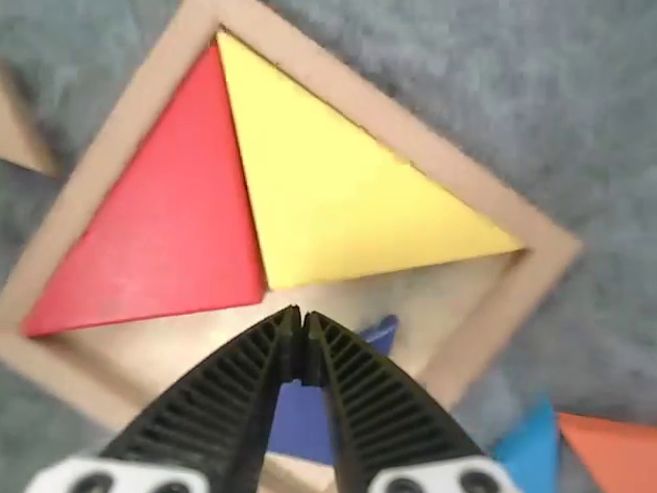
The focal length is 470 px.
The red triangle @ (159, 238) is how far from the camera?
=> 12.9 cm
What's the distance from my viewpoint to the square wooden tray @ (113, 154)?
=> 12.5 cm
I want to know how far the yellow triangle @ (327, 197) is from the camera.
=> 12.7 cm
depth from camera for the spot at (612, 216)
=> 13.9 cm
